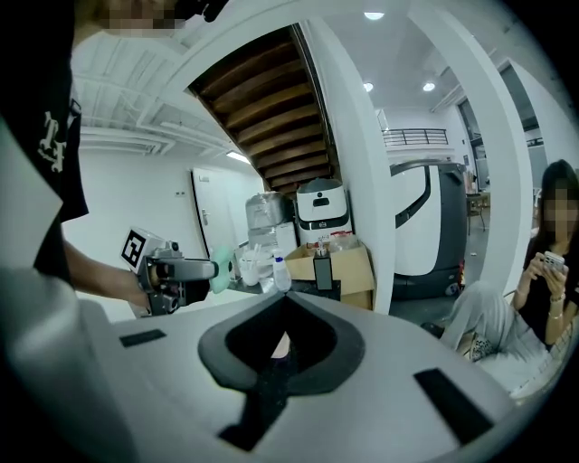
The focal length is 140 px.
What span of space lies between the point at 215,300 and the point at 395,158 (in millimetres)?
6463

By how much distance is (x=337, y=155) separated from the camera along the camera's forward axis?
6.916 feet

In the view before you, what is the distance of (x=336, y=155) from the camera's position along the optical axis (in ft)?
7.014

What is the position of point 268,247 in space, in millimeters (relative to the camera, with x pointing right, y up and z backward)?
(-244, -212, -1535)

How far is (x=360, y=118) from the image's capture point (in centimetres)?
52.0

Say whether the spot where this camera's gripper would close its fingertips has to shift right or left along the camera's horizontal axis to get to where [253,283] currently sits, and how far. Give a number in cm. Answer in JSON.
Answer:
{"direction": "left", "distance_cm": 15.2}

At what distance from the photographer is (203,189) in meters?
2.457

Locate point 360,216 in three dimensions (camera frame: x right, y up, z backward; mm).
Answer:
(566, 97, -1022)

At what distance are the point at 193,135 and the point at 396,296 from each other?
3166mm

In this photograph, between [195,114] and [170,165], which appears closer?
[195,114]

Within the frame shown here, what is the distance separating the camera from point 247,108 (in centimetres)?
131.8

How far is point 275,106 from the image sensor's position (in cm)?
126.7

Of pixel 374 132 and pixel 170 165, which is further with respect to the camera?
pixel 170 165

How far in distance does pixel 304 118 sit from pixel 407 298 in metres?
2.124

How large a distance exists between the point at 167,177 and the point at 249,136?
1605mm

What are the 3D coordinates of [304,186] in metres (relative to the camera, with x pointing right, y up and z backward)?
(0.157, 0.449, -1.421)

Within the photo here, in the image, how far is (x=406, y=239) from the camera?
2.530ft

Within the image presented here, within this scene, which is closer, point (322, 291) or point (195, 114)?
point (322, 291)

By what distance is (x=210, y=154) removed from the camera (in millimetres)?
2587

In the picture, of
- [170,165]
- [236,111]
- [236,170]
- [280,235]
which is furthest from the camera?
[236,170]

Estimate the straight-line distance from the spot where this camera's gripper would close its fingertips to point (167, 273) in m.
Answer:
0.188

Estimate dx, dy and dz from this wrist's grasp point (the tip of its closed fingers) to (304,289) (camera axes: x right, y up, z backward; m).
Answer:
(0.062, -0.177, -0.382)

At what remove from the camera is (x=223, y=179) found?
3.055 metres

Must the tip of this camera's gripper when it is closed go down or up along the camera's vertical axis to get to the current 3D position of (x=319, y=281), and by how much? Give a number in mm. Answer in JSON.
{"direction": "down", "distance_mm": 132}

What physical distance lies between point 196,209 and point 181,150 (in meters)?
1.202

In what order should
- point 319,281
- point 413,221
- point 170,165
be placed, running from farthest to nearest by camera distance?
point 170,165 > point 413,221 > point 319,281

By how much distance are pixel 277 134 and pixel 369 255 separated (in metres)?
1.890
